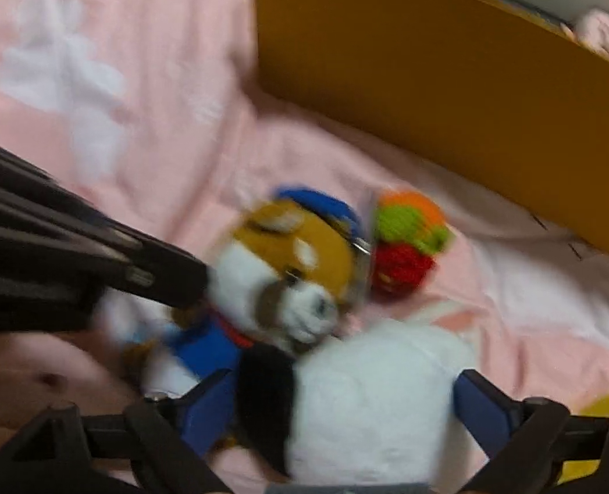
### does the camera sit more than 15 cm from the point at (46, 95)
Yes

